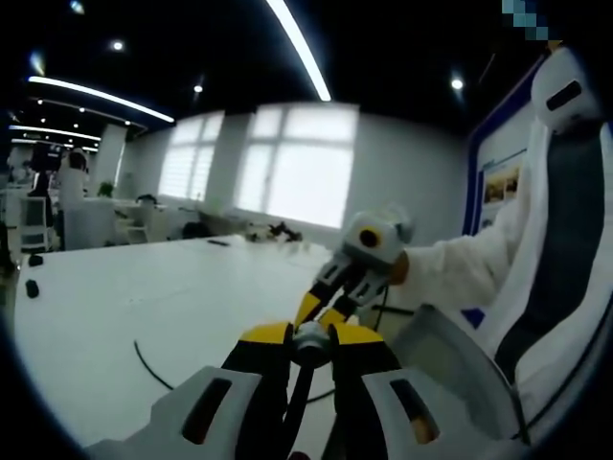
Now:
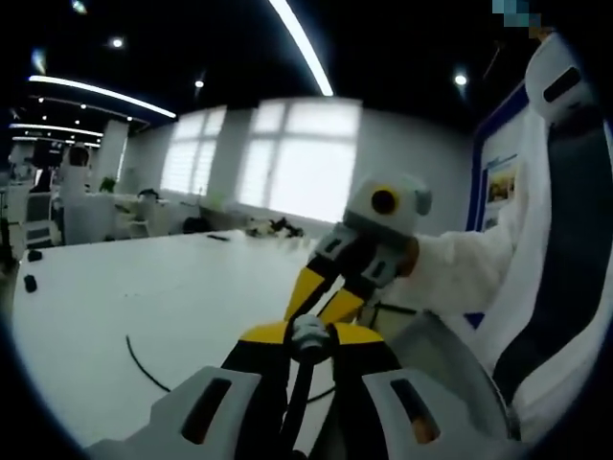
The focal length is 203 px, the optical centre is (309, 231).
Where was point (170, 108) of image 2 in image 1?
[168, 113]
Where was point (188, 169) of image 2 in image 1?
[186, 174]
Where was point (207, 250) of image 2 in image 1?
[207, 255]
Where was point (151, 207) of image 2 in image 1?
[150, 212]
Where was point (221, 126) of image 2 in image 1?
[219, 131]
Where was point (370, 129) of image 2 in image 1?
[367, 134]
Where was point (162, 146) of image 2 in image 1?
[160, 150]
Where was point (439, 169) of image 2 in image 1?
[435, 172]
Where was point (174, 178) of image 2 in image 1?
[172, 183]
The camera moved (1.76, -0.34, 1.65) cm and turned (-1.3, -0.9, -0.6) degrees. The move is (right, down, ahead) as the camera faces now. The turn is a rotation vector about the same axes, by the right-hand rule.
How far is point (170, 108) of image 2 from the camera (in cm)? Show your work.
Match in image 1: (168, 113)
Lens distortion: too large to triangulate
Depth ≈ 288.7 cm
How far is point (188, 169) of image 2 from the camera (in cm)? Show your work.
Match in image 1: (186, 174)
Lens distortion: too large to triangulate
Depth ≈ 309.6 cm
